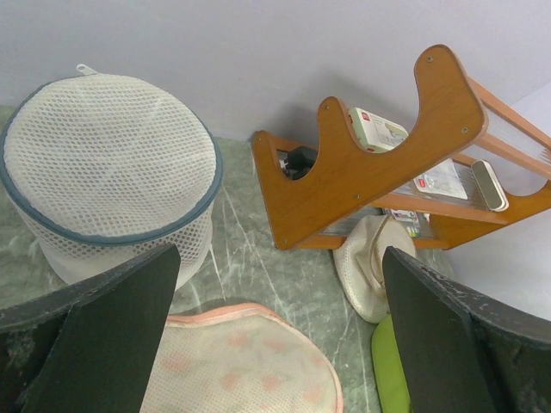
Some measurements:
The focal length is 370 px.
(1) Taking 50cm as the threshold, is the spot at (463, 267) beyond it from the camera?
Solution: yep
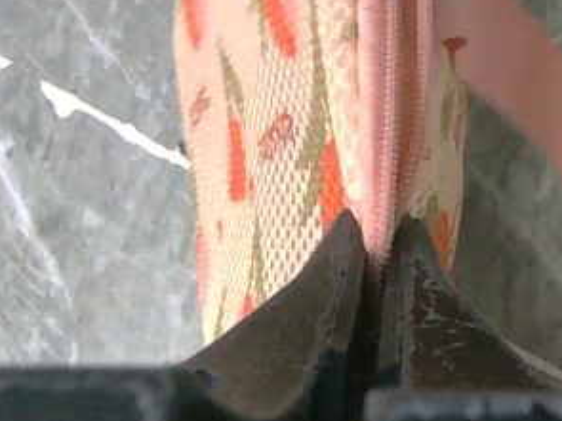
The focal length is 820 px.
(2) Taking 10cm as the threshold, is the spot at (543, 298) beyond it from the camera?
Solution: yep
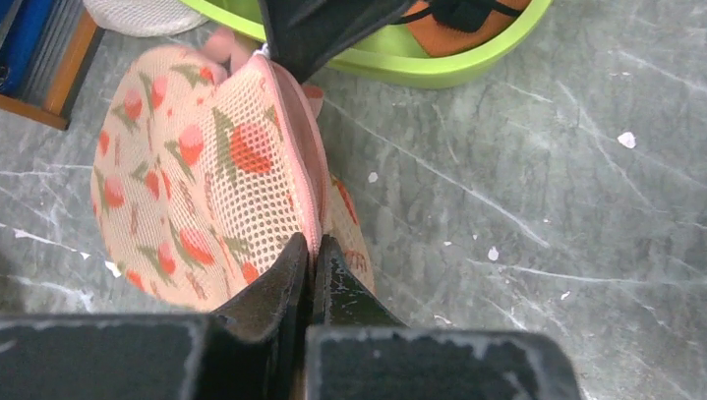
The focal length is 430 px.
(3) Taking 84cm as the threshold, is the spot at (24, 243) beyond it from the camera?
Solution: nope
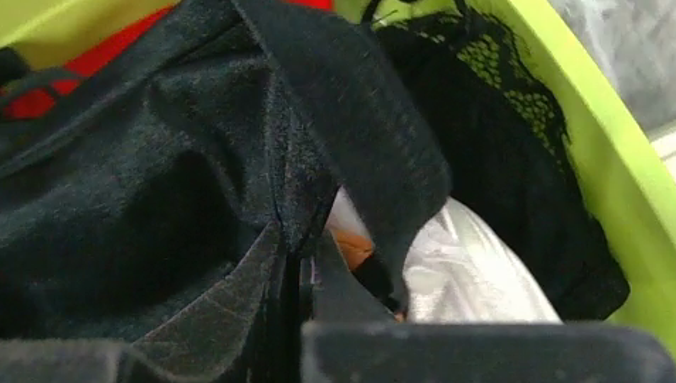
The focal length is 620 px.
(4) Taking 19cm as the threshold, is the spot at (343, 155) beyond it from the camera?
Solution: nope
